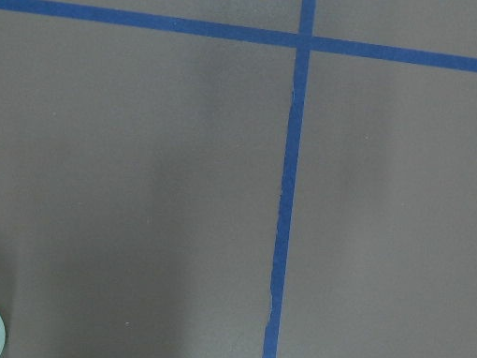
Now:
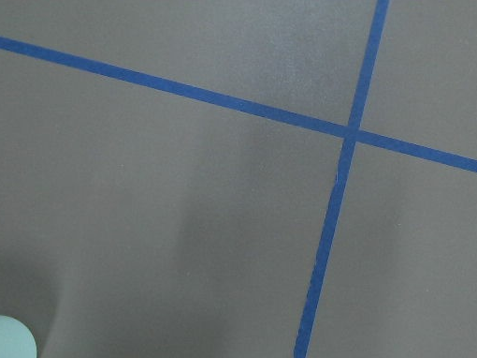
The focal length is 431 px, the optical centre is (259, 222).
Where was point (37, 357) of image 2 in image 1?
[6, 330]
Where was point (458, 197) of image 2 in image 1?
[428, 98]
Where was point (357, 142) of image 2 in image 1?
[312, 51]
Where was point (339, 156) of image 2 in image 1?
[294, 70]
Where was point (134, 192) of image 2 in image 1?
[72, 142]
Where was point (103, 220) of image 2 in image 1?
[44, 178]
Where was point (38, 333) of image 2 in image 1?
[1, 305]
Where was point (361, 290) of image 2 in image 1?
[333, 213]
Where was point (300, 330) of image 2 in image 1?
[274, 263]
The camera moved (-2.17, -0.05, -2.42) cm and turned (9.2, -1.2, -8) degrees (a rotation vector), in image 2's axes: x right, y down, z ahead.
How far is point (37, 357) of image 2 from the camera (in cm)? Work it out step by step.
Match in image 1: (6, 330)
Lens distortion: small
With the camera's turn undone = (6, 330) rotated by (-9.2, 1.2, 8) degrees = (-12, 367)
Shift in x = -12 - 37 = -49 px
Pixels from centre = -12 - 259 = -271 px
Depth = (focal length * move right - pixels from centre * move ahead) / shift = (431 * (-2.17) - (-271) * (-2.42)) / (-49) = (-935.27 - 655.82) / (-49) = -1591.09 / (-49) = 32.5 cm
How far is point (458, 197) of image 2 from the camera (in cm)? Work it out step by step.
Match in image 1: (428, 98)
Lens distortion: small
With the camera's turn undone = (428, 98) rotated by (-9.2, 1.2, 8) degrees = (444, 194)
Shift in x = 444 - 458 = -14 px
Pixels from centre = 444 - 259 = 185 px
Depth = (focal length * move right - pixels from centre * move ahead) / shift = (431 * (-2.17) - 185 * (-2.42)) / (-14) = (-935.27 - (-447.7)) / (-14) = -487.57 / (-14) = 34.8 cm
